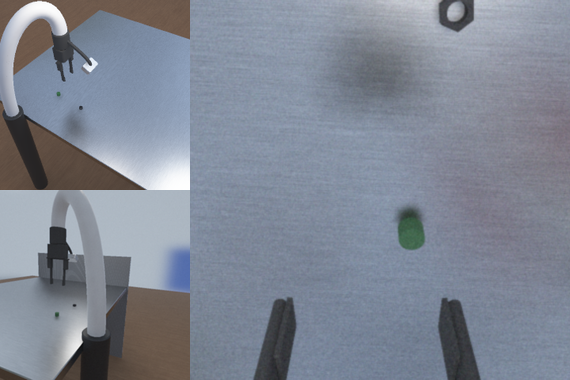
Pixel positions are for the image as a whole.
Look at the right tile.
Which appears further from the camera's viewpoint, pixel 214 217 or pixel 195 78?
pixel 214 217

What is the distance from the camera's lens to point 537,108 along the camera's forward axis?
0.23 meters

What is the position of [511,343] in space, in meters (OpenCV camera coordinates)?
(0.109, 0.129, 0.336)

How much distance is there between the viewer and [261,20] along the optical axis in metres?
0.21

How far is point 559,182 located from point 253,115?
19.5 centimetres

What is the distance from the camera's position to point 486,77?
223mm

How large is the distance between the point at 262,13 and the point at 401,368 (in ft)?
0.99

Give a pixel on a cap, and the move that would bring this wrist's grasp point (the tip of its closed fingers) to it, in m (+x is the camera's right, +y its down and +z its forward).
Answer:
(411,233), offset (0.025, -0.016, 0.114)

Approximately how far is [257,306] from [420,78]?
0.22 m

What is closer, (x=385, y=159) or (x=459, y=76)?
(x=459, y=76)

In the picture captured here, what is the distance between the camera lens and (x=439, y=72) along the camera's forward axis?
0.22 meters

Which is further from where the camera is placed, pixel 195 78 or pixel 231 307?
pixel 231 307

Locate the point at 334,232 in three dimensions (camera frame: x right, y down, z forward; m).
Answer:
(-0.032, 0.030, 0.277)

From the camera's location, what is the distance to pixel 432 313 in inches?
12.51

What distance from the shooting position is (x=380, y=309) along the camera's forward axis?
316mm

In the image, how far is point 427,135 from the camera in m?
0.24

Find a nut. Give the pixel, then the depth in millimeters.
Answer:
(462,21), 201 millimeters

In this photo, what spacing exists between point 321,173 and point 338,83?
6.0 centimetres

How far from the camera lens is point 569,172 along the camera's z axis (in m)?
0.25
